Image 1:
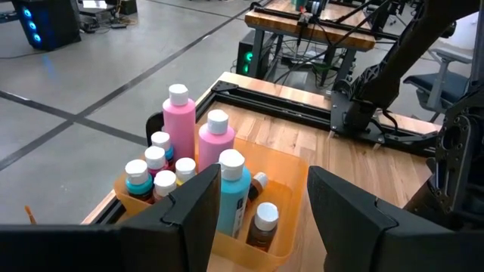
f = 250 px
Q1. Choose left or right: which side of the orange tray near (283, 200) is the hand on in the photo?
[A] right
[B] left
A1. B

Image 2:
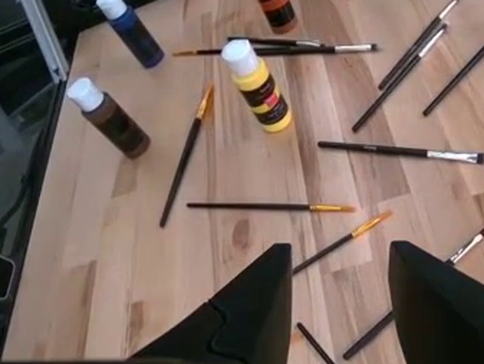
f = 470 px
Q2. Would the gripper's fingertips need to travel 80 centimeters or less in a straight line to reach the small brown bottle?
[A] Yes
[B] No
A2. A

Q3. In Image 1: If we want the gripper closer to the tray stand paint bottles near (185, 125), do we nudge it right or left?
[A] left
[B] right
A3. A

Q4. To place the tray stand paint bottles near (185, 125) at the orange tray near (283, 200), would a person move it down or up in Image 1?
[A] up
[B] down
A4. B

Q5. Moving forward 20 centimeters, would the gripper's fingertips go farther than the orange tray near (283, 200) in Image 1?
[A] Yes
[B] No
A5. B

